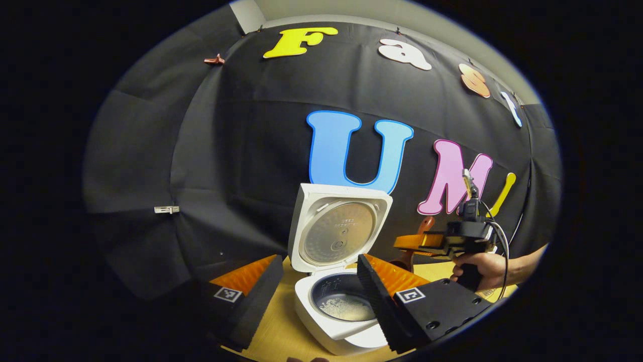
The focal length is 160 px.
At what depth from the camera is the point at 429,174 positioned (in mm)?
459

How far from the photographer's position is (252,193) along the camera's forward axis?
1.816ft

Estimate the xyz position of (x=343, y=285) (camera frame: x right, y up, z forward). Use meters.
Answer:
(0.068, -0.334, 0.373)

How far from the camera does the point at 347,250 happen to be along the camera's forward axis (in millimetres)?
388

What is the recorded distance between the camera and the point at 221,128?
495mm

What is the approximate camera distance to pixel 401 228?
535 mm

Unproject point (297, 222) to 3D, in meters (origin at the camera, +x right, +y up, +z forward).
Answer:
(-0.040, -0.079, 0.279)

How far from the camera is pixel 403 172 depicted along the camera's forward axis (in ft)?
1.549

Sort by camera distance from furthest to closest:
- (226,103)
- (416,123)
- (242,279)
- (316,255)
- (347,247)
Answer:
(226,103), (416,123), (347,247), (316,255), (242,279)

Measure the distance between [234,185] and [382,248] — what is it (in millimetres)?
650

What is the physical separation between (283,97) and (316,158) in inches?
10.40

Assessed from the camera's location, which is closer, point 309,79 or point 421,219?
point 309,79

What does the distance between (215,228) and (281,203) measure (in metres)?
0.327

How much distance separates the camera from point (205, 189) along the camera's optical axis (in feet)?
1.712

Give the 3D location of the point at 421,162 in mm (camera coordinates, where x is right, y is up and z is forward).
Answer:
(337, 81, 453)

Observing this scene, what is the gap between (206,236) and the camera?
51.7 centimetres

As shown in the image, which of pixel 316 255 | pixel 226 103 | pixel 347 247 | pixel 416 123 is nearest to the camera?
pixel 316 255

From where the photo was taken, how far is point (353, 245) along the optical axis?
39.0 centimetres

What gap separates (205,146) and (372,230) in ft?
2.197

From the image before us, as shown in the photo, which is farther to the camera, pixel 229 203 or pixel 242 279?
pixel 229 203

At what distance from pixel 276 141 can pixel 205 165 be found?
314 mm

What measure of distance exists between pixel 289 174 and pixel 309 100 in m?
0.282
